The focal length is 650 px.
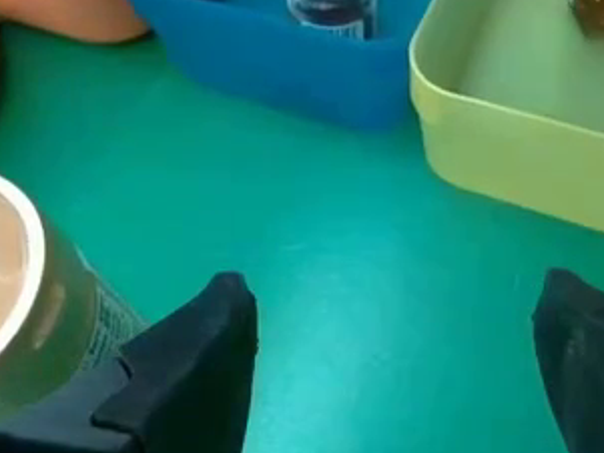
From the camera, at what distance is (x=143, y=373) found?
0.234 ft

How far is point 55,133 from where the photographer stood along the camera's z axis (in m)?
0.310

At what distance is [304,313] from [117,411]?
0.648 ft

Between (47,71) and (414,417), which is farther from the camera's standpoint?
(47,71)

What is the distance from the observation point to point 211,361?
8.0 centimetres

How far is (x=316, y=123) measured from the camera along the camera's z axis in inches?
11.62

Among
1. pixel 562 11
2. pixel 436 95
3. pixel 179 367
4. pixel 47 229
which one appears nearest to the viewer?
pixel 179 367

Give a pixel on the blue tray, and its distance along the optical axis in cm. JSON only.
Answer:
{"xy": [227, 17], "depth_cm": 24.8}

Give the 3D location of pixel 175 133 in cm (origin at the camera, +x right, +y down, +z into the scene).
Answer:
(-5.8, -4.3, 30.2)

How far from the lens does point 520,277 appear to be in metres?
0.254

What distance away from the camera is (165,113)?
308 mm

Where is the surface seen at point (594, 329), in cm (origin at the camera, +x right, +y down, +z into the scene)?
(3.8, 1.3, 8.4)

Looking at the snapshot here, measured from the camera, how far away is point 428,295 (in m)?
0.256

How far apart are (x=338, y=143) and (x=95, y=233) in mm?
112

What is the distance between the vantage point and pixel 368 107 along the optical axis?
268 mm

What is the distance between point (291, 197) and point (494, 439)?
125mm

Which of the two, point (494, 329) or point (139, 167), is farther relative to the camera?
point (139, 167)

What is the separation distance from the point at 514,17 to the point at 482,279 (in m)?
0.144
